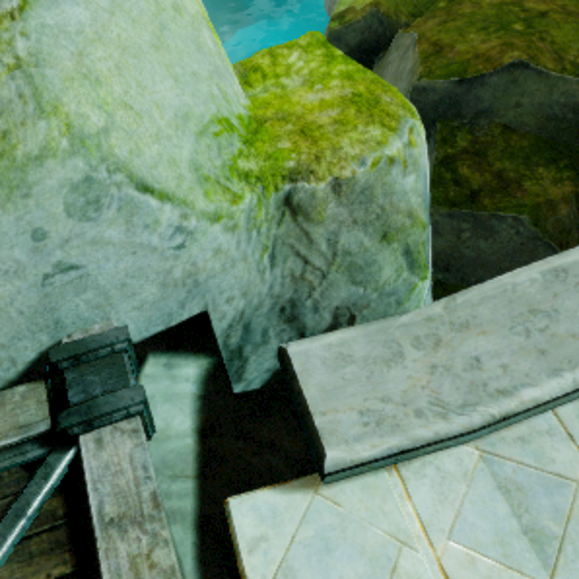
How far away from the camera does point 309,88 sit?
4538 millimetres

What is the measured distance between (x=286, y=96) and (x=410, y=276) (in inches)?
63.1

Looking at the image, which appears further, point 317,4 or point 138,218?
point 317,4

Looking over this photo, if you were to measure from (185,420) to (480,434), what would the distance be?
1.59 metres

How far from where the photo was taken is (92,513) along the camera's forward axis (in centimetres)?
305

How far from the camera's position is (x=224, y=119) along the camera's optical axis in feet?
13.3

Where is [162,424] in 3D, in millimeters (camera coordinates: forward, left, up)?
(3663, 738, -741)

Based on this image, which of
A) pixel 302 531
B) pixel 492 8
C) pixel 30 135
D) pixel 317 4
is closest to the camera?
pixel 30 135

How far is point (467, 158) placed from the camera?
11.8m

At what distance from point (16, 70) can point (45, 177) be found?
1.77ft

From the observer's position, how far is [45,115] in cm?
292

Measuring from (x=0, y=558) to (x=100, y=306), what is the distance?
133 centimetres

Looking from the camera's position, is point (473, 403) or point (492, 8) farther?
point (492, 8)

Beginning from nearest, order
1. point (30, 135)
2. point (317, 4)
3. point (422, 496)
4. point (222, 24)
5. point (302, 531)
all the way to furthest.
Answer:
point (30, 135), point (302, 531), point (422, 496), point (317, 4), point (222, 24)

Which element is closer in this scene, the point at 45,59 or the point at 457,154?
the point at 45,59

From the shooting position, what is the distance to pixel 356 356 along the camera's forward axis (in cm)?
349

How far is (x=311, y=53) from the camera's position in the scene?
4827mm

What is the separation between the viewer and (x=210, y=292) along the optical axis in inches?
161

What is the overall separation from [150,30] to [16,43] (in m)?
0.92

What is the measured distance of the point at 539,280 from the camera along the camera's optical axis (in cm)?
364

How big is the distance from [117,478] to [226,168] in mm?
1924

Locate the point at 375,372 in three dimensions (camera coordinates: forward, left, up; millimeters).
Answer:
(3434, -443, -407)

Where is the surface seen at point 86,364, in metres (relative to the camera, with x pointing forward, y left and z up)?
(3.54, 1.16, -0.40)
